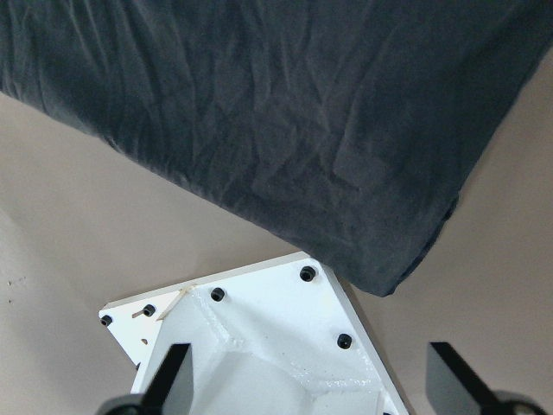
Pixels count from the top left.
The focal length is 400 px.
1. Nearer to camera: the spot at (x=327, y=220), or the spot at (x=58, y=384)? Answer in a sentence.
In the comparison between the spot at (x=327, y=220) and the spot at (x=58, y=384), the closer to the camera is the spot at (x=327, y=220).
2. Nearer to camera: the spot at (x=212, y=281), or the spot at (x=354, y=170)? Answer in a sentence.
In the comparison between the spot at (x=212, y=281) and the spot at (x=354, y=170), the closer to the camera is the spot at (x=354, y=170).
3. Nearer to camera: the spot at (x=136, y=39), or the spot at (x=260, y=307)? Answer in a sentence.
In the comparison between the spot at (x=136, y=39) and the spot at (x=260, y=307), the closer to the camera is the spot at (x=136, y=39).
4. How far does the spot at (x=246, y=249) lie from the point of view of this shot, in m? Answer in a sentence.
The spot at (x=246, y=249) appears at a camera distance of 0.326 metres.
